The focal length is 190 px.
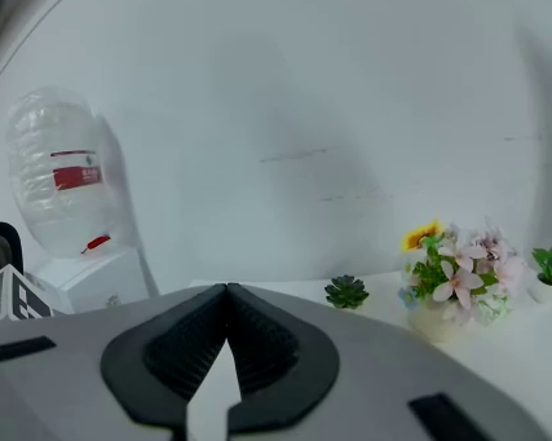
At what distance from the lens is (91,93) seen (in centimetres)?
39.7

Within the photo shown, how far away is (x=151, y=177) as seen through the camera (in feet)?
1.59

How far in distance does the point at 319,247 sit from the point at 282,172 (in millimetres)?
218

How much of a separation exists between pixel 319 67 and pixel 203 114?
31.9 cm

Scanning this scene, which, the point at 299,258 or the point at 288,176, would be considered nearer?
the point at 288,176

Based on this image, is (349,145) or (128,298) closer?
(349,145)

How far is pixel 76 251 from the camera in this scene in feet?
1.24

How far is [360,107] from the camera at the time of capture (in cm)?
42.6

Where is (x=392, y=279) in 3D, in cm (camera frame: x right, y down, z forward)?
(28.6, 14.8, 46.8)

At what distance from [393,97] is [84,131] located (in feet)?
2.77

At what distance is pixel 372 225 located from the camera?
1.670 feet

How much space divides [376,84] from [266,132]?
0.998ft

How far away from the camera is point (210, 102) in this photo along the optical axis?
0.42 m

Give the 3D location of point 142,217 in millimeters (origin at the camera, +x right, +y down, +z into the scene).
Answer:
(-416, 3, 526)

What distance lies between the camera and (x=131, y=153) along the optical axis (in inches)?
18.25

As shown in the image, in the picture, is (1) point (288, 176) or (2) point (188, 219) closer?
(1) point (288, 176)

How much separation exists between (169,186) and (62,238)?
0.35 m

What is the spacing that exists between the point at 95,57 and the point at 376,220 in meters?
1.07

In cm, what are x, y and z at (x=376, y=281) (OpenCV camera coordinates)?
(24.6, 14.9, 47.2)

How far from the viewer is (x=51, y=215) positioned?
11.91 inches

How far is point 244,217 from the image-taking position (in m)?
0.51
